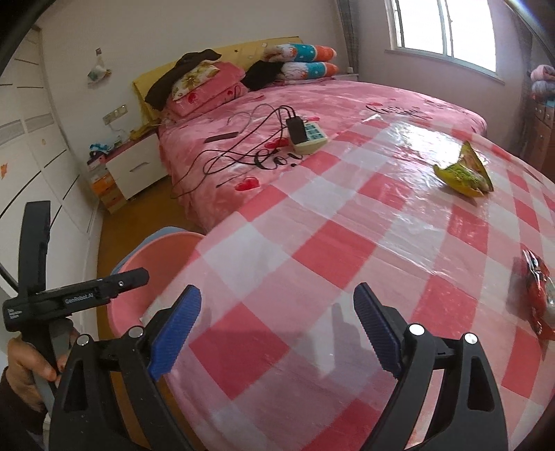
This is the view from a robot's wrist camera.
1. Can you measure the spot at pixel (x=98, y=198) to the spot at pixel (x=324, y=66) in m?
2.58
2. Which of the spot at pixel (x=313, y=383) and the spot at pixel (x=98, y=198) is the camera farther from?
spot at pixel (x=98, y=198)
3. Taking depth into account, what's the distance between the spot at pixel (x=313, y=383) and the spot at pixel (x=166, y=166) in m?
1.60
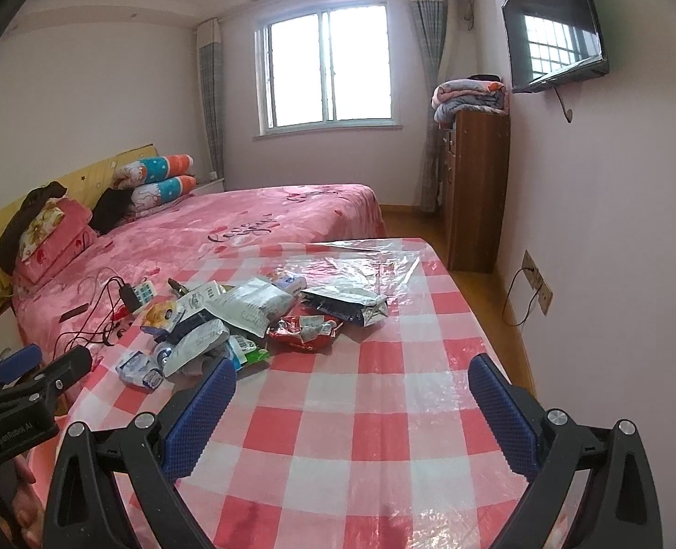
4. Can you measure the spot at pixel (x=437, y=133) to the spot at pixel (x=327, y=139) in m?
1.05
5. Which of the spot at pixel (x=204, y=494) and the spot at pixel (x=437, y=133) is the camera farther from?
spot at pixel (x=437, y=133)
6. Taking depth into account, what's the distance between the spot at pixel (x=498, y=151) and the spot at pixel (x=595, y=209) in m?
0.94
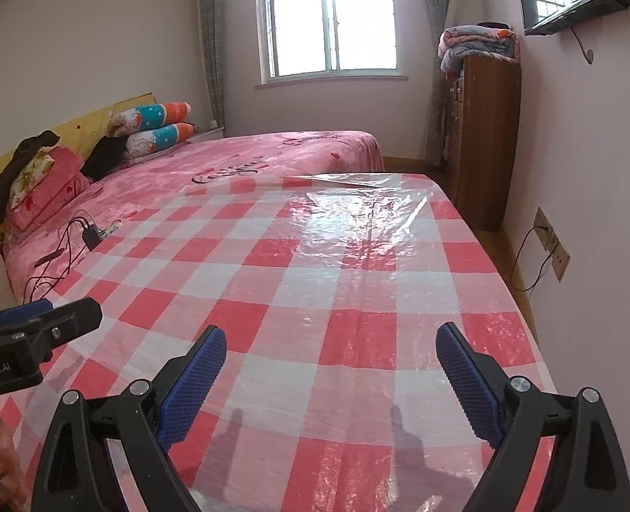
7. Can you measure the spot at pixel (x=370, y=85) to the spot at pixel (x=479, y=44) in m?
1.39
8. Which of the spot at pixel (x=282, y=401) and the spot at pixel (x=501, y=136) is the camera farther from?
spot at pixel (x=501, y=136)
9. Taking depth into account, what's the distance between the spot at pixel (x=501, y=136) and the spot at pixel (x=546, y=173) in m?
0.46
